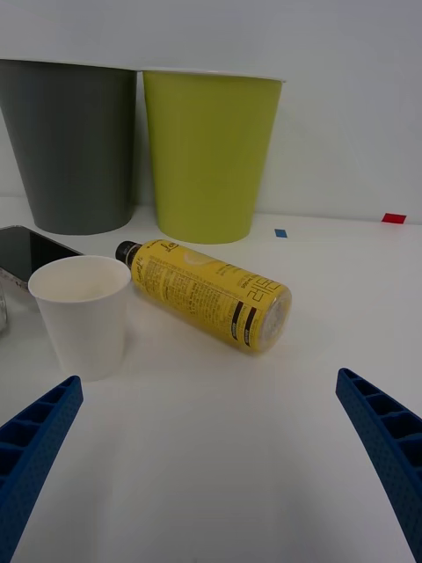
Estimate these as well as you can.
1. Report the longest visible dimension of the white paper cup.
0.099m
2. How wide do my fingers need to spread to hold the white paper cup?
0.060m
3. Can I get the width of the yellow bottle?
0.063m
